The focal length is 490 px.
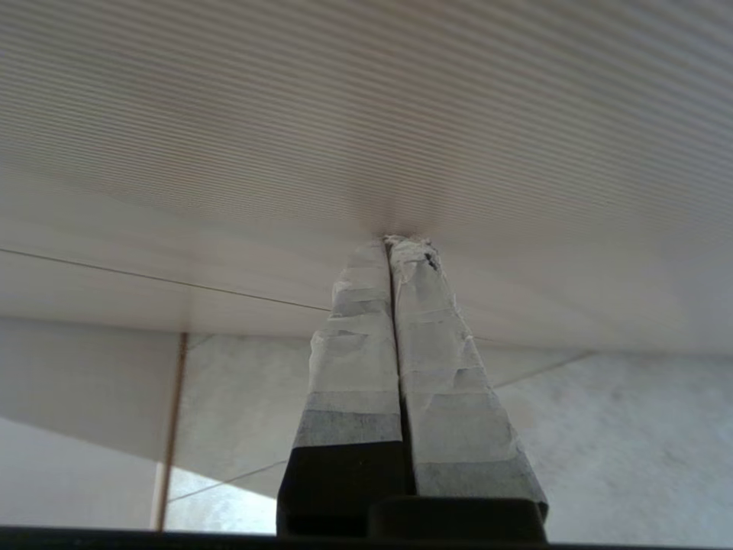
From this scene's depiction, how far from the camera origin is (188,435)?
1227 millimetres

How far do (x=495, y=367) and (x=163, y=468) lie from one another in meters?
0.908

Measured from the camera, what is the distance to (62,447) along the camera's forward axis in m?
1.045

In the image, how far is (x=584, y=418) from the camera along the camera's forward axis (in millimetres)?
725

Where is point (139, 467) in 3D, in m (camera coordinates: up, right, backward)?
(-0.476, -0.562, -1.186)

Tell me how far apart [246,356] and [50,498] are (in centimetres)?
50.5

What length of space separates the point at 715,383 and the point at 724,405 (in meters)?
0.028

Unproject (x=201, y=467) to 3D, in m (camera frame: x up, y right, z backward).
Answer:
(-0.468, -0.405, -1.180)

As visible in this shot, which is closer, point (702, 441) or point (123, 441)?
point (702, 441)

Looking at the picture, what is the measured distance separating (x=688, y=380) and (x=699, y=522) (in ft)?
0.574

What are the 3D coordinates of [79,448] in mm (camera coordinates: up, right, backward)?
(-391, -649, -1076)

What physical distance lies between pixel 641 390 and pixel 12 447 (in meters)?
1.150

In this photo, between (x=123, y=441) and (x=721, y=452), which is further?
(x=123, y=441)

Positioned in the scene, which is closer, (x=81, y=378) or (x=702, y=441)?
(x=702, y=441)

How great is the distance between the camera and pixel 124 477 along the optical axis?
3.794 ft

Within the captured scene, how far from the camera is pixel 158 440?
1.224 m

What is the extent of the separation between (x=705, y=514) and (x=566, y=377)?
22.7 centimetres

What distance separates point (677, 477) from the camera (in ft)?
2.123

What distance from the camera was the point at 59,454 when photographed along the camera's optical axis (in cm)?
104.2

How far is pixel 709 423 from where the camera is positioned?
64.0cm

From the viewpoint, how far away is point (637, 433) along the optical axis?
682 millimetres
